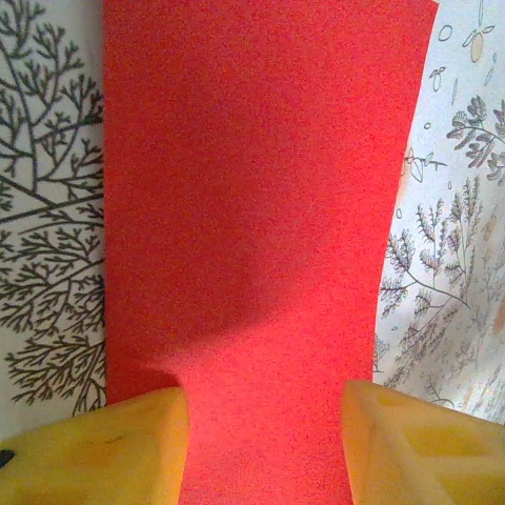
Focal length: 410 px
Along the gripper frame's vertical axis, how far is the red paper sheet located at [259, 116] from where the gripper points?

Up: 2.4 inches.

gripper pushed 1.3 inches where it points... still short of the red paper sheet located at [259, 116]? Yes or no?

No.

